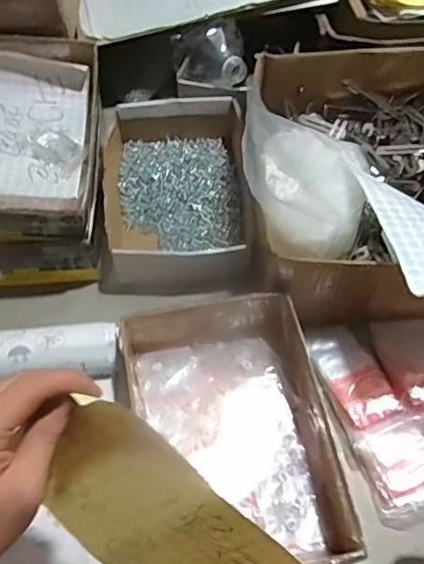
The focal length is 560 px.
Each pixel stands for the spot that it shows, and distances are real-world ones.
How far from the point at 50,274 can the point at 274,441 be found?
30.8 centimetres

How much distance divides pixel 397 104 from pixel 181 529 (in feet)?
1.948

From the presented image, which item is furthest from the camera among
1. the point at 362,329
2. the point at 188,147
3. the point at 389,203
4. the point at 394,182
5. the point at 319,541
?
the point at 188,147

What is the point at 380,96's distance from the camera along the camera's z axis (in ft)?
2.462

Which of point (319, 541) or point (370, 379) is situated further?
point (370, 379)

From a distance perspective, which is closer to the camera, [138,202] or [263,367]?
[263,367]

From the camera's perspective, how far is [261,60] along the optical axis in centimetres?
68.2

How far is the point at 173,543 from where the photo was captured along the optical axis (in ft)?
1.277

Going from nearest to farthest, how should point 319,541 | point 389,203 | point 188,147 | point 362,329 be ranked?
1. point 319,541
2. point 389,203
3. point 362,329
4. point 188,147

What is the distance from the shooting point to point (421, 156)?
71.0 cm

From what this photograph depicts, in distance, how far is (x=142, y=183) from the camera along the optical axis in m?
0.712

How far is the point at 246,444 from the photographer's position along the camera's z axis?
535 mm

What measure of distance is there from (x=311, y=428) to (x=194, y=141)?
1.361ft

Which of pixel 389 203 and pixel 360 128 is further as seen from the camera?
pixel 360 128

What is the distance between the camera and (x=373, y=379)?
1.857 feet

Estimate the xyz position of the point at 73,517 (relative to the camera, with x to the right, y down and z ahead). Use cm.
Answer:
(-9.8, 16.7, 38.9)

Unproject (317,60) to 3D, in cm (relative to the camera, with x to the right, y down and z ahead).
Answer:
(12.8, -27.2, 69.9)

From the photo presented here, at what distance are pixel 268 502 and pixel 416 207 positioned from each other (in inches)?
12.22

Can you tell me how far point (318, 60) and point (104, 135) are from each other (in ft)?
0.918

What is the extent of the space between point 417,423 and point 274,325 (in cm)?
16.1

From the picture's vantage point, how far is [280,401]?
1.858 ft

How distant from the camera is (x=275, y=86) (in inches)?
28.28

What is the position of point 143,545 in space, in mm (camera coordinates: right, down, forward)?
(-49, 187, 393)
